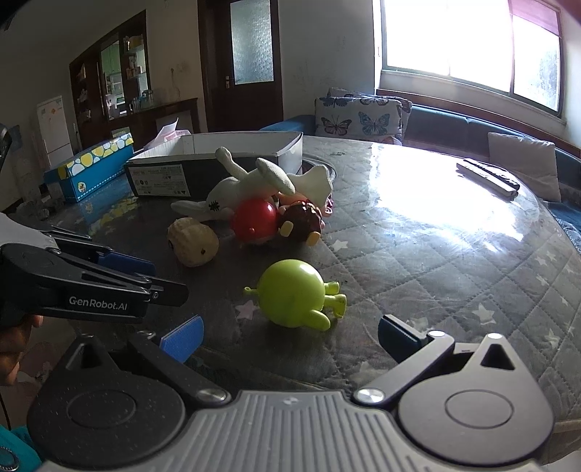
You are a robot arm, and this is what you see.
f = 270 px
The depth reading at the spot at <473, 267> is 24.2 centimetres.
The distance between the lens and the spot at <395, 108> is 146.3 centimetres.
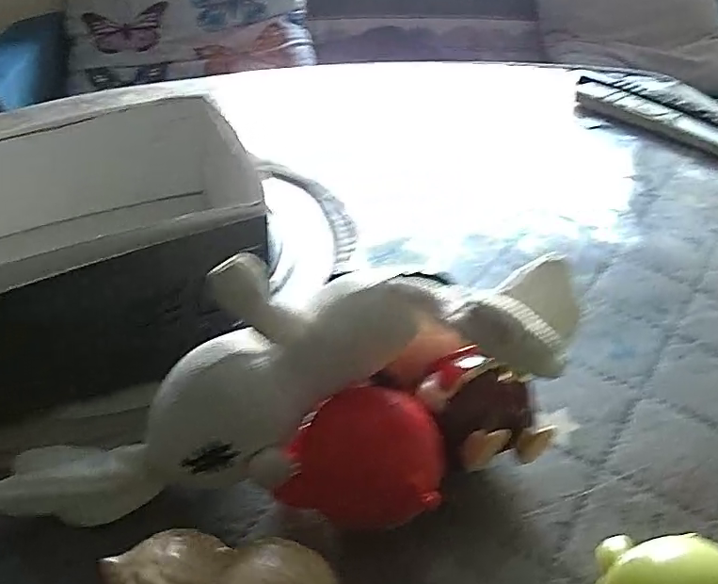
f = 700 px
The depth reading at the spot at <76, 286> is 26.0 centimetres.
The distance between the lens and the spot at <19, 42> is 145.2 centimetres.
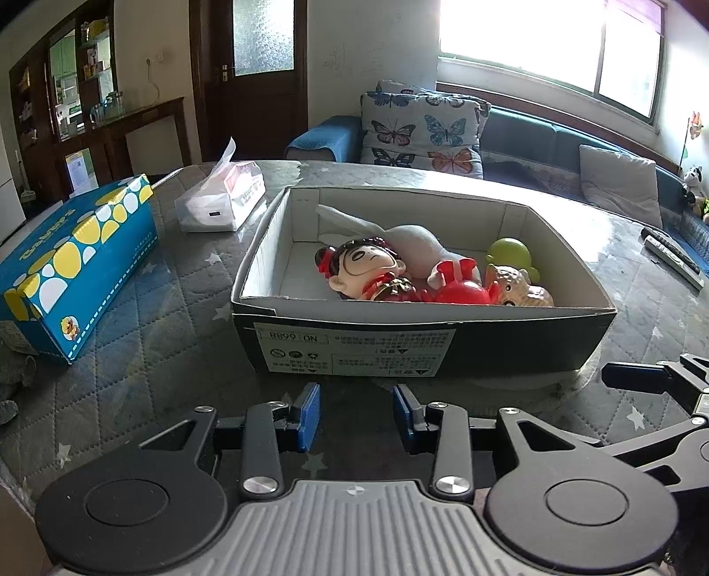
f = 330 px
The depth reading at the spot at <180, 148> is 202.8 centimetres.
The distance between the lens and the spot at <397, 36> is 137.8 centimetres.
